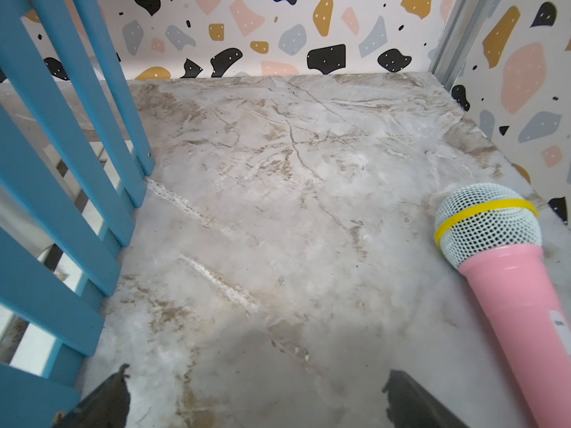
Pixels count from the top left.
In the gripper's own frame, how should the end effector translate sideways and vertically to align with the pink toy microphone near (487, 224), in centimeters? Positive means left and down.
(-12.8, -2.6)
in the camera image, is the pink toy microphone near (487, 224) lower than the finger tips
no
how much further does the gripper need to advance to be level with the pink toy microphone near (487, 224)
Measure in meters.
0.076
